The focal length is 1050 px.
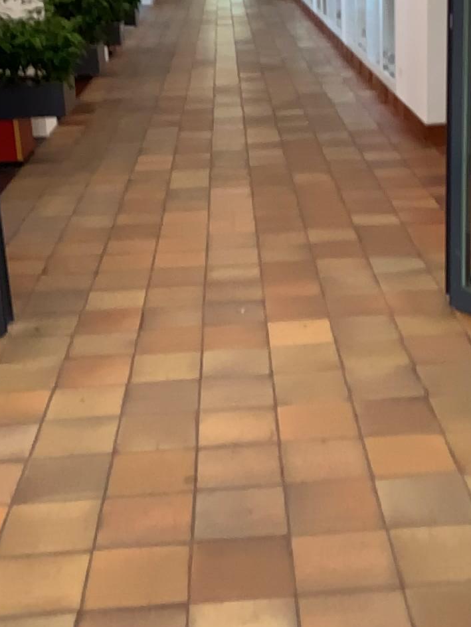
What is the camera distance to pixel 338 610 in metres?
2.53

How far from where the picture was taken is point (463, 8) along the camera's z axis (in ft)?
12.5

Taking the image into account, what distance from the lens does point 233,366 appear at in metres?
3.86

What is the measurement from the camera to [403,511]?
2902 mm

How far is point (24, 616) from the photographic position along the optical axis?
2581 mm

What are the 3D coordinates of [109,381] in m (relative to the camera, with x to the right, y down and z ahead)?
(-0.45, 0.24, 3.80)

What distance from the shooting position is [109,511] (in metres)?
2.99

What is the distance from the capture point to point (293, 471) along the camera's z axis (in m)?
3.13

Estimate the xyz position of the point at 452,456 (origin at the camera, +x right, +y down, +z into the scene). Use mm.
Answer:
(654, 428, 3162)

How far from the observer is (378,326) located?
13.6 feet

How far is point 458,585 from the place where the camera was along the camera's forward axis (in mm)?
2578
